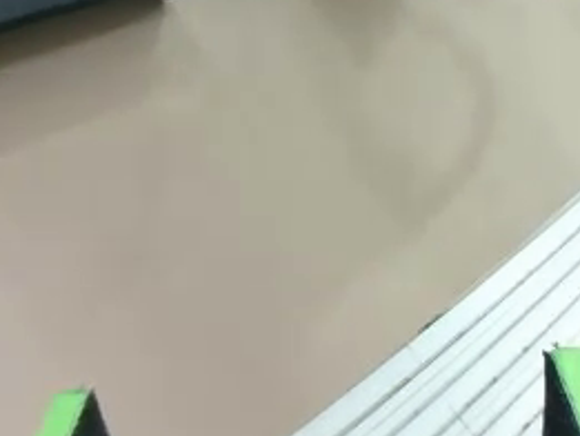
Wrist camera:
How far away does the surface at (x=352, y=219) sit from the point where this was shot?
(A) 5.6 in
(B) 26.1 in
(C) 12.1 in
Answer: (B) 26.1 in
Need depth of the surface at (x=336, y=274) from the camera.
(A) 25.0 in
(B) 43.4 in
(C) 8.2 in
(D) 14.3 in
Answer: (A) 25.0 in
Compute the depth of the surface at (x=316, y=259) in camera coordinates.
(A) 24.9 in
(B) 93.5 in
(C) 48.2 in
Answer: (A) 24.9 in
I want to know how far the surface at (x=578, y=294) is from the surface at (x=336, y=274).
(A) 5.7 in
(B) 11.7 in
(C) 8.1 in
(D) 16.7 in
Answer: (D) 16.7 in
